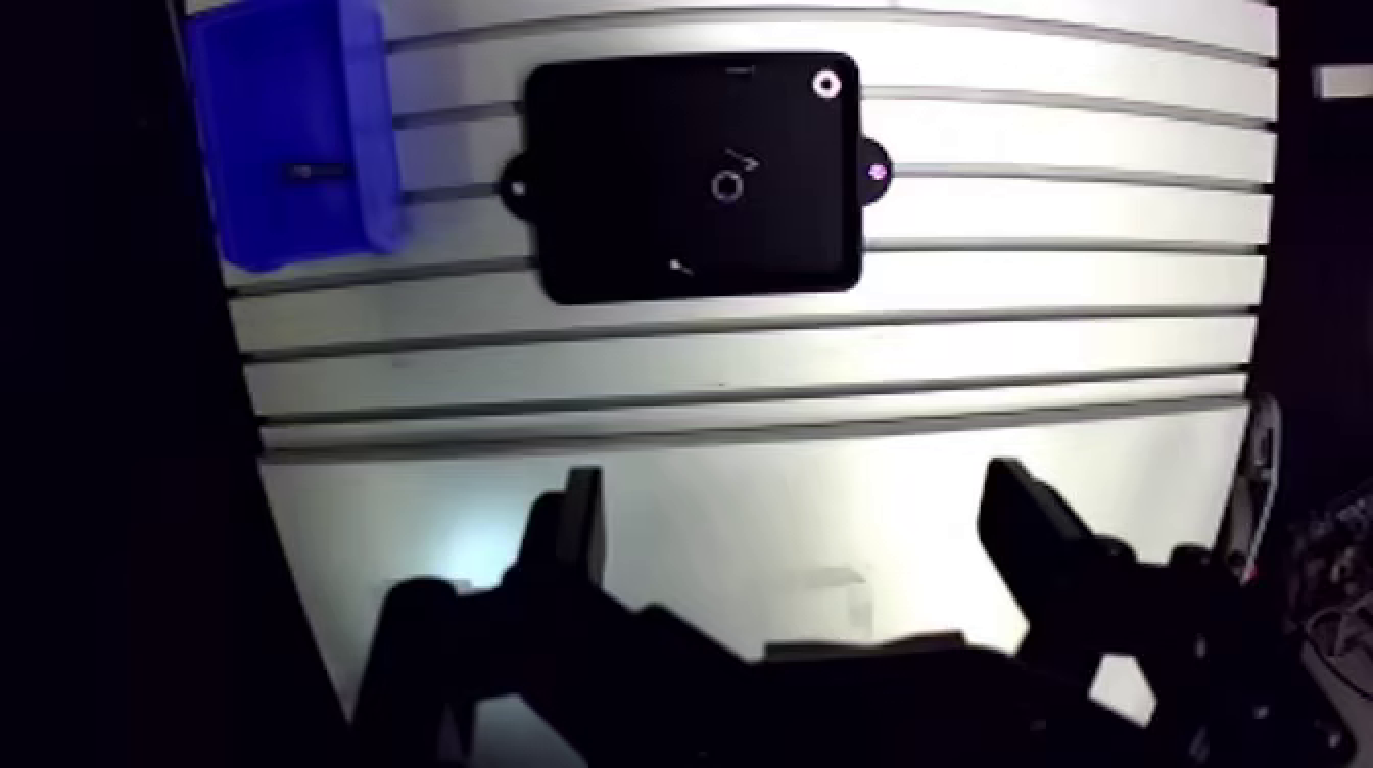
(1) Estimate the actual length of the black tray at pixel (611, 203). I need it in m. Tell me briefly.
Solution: Maybe 0.249 m.
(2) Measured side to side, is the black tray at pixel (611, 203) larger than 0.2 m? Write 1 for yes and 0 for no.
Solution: 0
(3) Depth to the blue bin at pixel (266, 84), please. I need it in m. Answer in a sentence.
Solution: That's 0.441 m.
